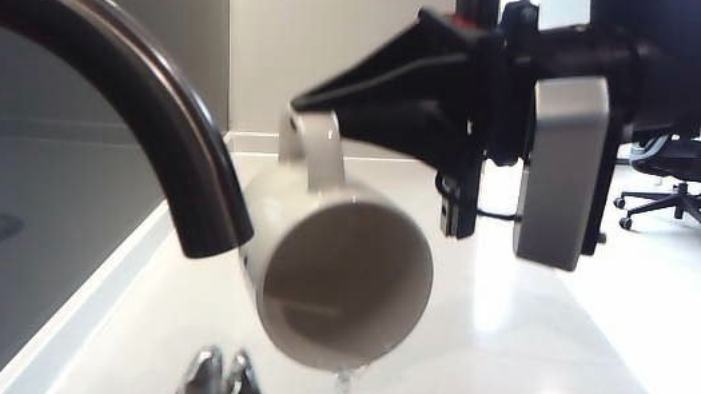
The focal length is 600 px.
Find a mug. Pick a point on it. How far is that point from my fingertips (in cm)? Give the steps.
Where the fingertips would meet: at (225, 375), depth ≈ 9.5 cm
Mug: at (337, 261), depth ≈ 31.7 cm
Ahead = object depth − fingertip depth = 31.7 − 9.5 = 22.2 cm
Right of the fingertips ≈ 3.6 cm
Down from the fingertips ≈ 2.9 cm
Distance = √(ahead² + right² + down²) = √(22.2² + 3.6² + 2.9²) = 22.7 cm
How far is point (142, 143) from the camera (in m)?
0.182
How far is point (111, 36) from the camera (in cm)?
17.5
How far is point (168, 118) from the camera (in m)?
0.177
